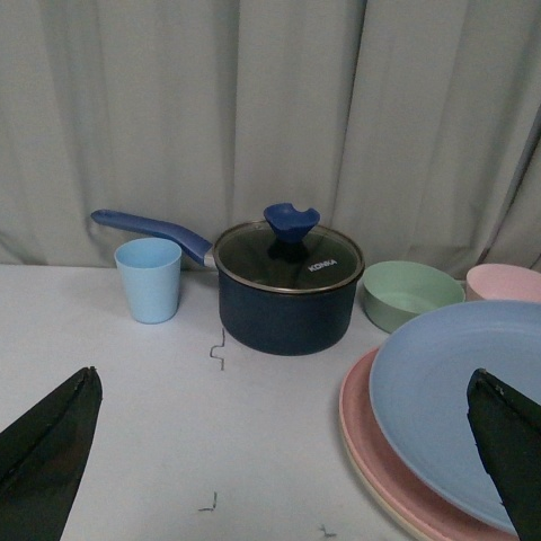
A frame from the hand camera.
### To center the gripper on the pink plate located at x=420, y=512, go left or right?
right

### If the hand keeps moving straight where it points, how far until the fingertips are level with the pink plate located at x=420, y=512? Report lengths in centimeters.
12.2

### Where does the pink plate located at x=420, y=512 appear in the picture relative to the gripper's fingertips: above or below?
below

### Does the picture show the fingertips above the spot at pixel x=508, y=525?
yes

